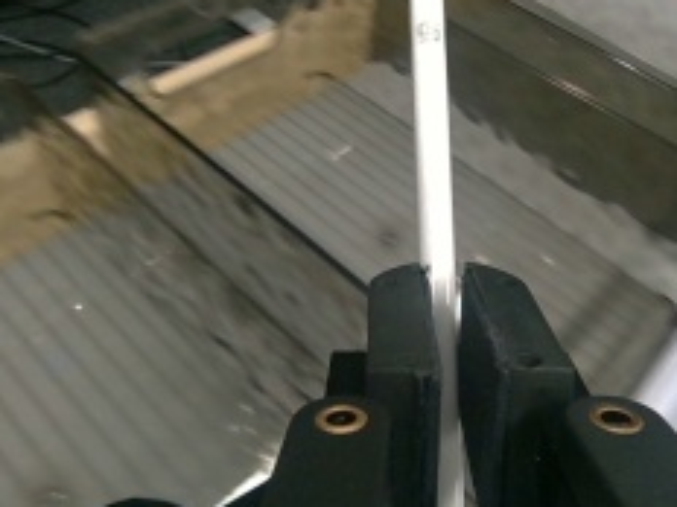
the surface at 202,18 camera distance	320 mm
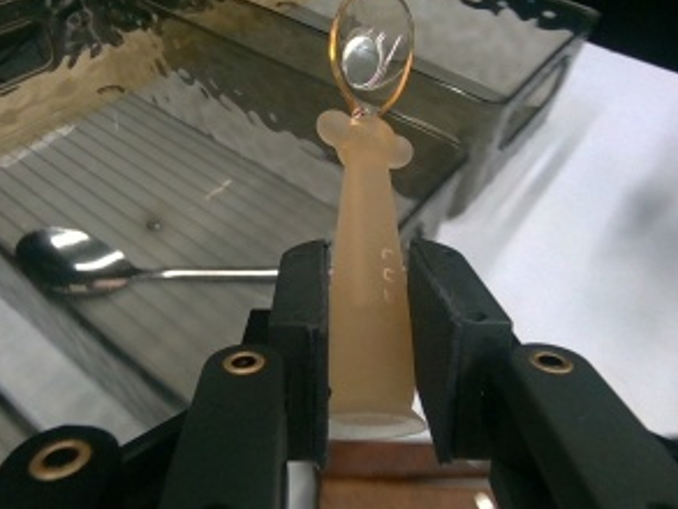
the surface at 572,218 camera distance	304 mm
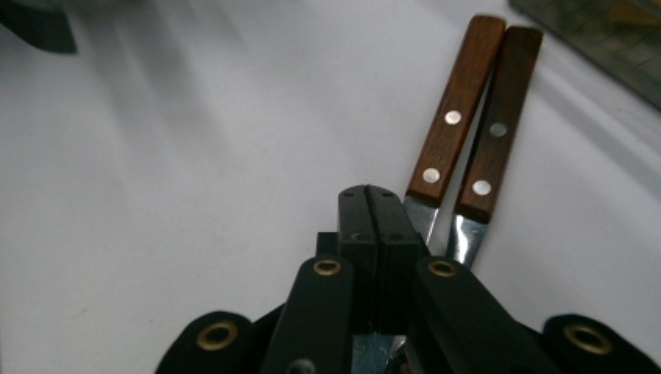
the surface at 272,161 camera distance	148 mm
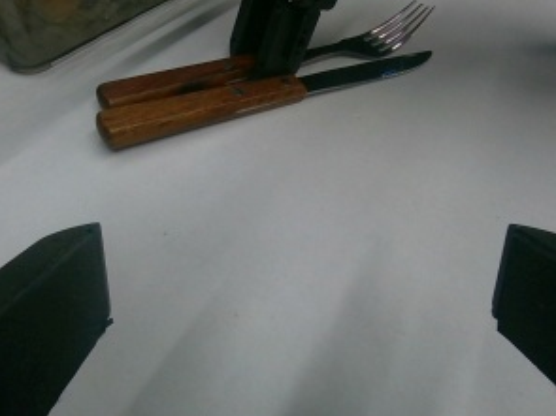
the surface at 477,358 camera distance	142 mm
